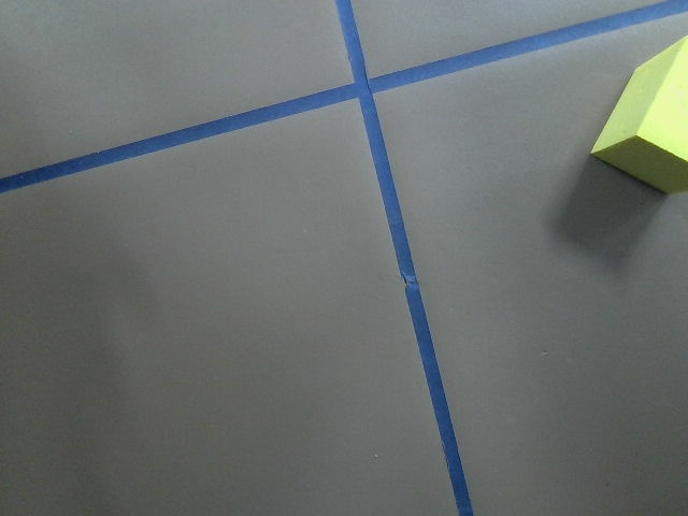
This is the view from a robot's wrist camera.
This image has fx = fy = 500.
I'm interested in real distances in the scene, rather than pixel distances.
dist the spot at pixel x=270, y=376 to the spot at pixel x=267, y=114: 18cm
d(the spot at pixel x=274, y=227, the spot at pixel x=658, y=424): 30cm
sensor-to-spot at pixel x=658, y=424 distance: 34cm
